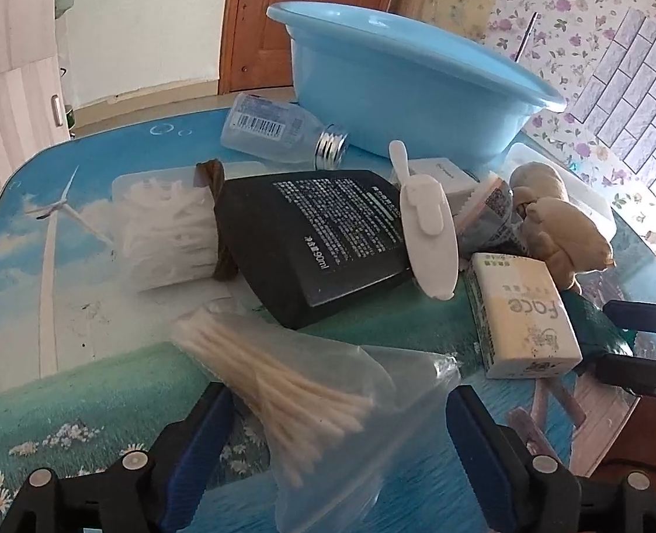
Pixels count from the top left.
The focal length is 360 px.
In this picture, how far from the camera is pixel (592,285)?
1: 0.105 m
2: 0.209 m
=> 2
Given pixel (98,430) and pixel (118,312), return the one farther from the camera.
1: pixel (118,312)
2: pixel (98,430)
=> 1
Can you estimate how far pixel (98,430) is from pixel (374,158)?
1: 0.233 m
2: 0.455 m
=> 1
